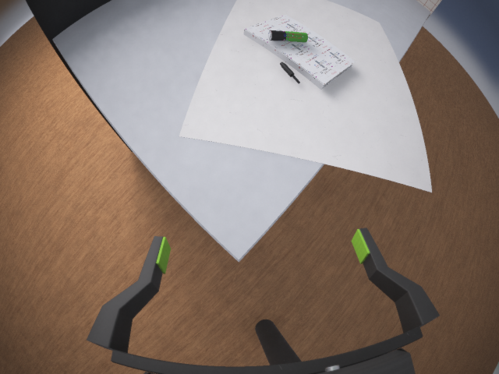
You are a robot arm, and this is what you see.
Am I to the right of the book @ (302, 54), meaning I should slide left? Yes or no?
No
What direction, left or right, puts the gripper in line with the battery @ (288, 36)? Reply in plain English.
Measured against the claw, the battery @ (288, 36) lies right.
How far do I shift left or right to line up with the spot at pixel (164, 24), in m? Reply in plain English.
In the left-right direction, the spot at pixel (164, 24) is displaced from the claw by 0.157 m to the left.
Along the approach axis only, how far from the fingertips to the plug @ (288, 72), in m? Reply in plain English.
For the fingertips to be even with the plug @ (288, 72), the arm must advance 0.260 m.
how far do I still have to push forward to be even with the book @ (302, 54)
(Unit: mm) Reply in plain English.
Counting only the direction the gripper points, the book @ (302, 54) is ahead of the jaw tips by 293 mm.
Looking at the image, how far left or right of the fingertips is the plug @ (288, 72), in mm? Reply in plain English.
The lateral shift required before the jaws line up with the plug @ (288, 72) is 60 mm to the right.
